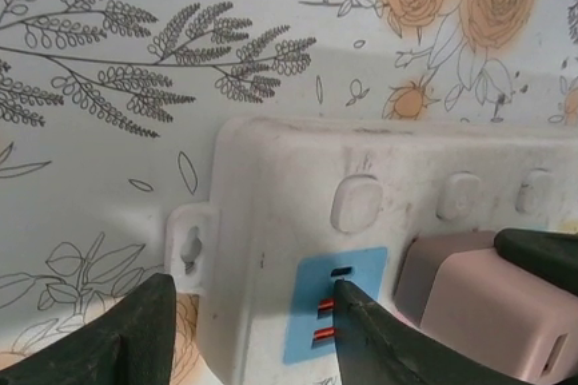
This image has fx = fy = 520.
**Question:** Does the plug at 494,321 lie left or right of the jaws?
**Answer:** right

